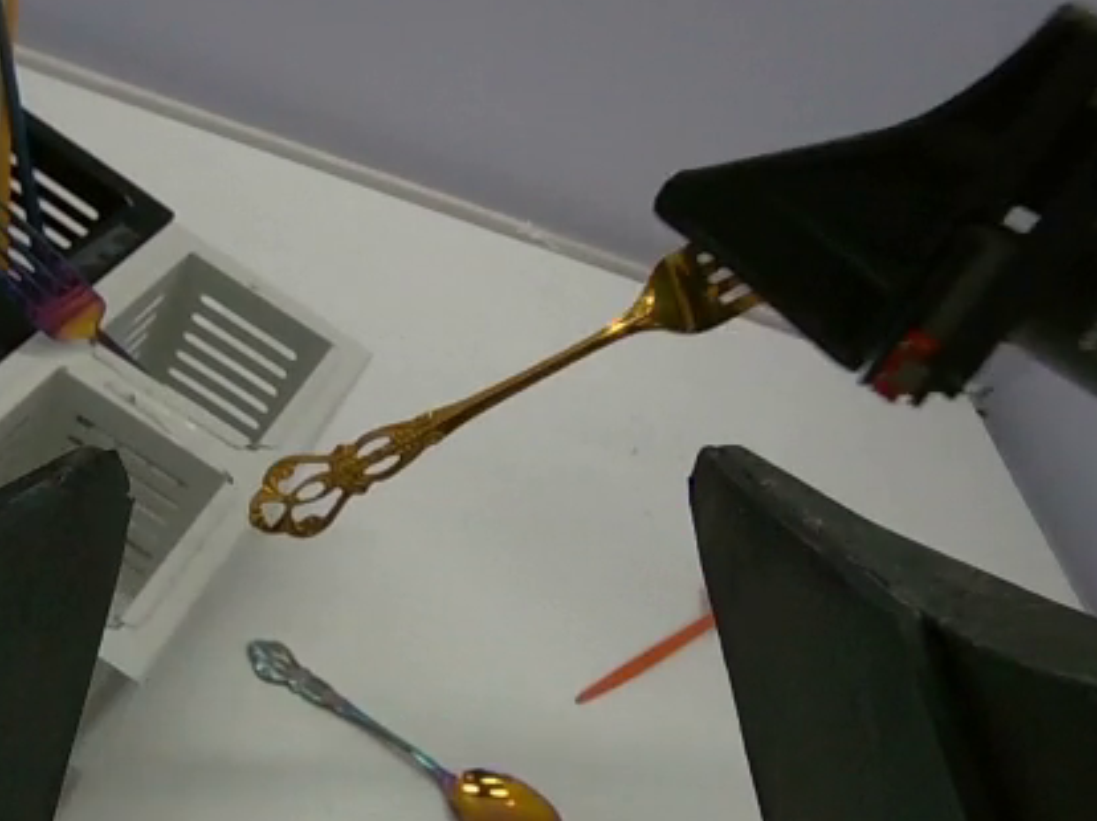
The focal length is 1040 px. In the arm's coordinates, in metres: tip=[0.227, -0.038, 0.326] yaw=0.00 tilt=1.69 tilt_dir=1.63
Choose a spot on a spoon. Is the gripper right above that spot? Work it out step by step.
Spoon: at (499, 809)
Spot straight below the gripper: below the picture
Offset right in the picture: about 0.184 m
Offset up in the picture: about 0.099 m
Picture right, in the arm's axes = (cos(yaw), sin(yaw)) = (cos(0.00), sin(0.00)) = (1.000, 0.000)
Picture up, in the arm's axes = (-sin(yaw), cos(yaw)) = (0.000, 1.000)
Move = offset right * picture right + offset up * picture up = 0.184 * (1.000, 0.000) + 0.099 * (0.000, 1.000) = (0.184, 0.099) m
Target = tip + move = (0.227, -0.038) + (0.184, 0.099) = (0.411, 0.061) m
Length of the move = sqrt(0.184^2 + 0.099^2) = 0.209 m
Lined up (within 0.02 m)? 0.209 >= 0.02, so no
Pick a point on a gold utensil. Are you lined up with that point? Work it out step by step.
Gold utensil: at (692, 292)
Spot straight below the gripper: below the picture
Offset right in the picture: about 0.105 m
Offset up in the picture: about 0.135 m
Picture right, in the arm's axes = (cos(yaw), sin(yaw)) = (cos(0.00), sin(0.00)) = (1.000, 0.000)
Picture up, in the arm's axes = (-sin(yaw), cos(yaw)) = (0.000, 1.000)
Move = offset right * picture right + offset up * picture up = 0.105 * (1.000, 0.000) + 0.135 * (0.000, 1.000) = (0.105, 0.135) m
Target = tip + move = (0.227, -0.038) + (0.105, 0.135) = (0.332, 0.097) m
Length of the move = sqrt(0.105^2 + 0.135^2) = 0.171 m
Lined up (within 0.02 m)? 0.171 >= 0.02, so no
